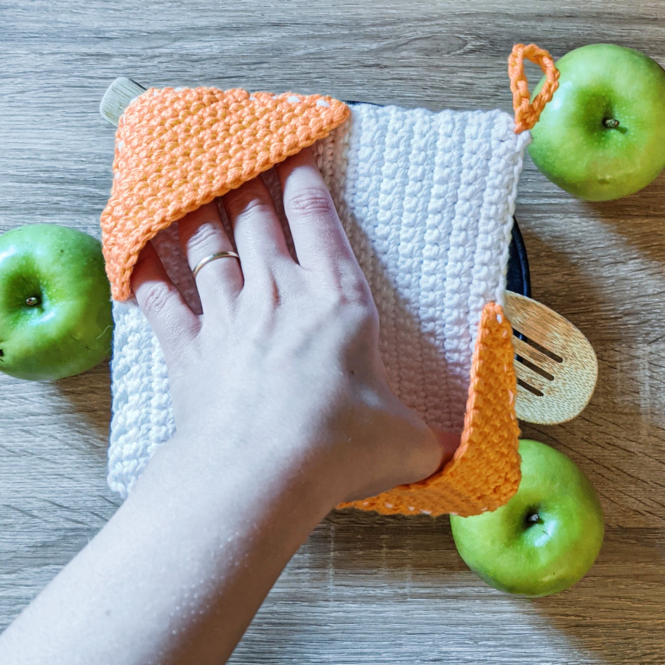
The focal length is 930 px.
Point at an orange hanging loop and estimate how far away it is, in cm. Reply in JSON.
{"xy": [522, 84], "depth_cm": 42.1}
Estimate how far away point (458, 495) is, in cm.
45.2
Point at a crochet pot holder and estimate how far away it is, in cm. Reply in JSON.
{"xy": [394, 237], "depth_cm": 44.5}
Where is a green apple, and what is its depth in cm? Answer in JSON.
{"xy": [535, 528], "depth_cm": 51.5}
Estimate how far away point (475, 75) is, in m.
0.549
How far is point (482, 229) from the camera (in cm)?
43.6
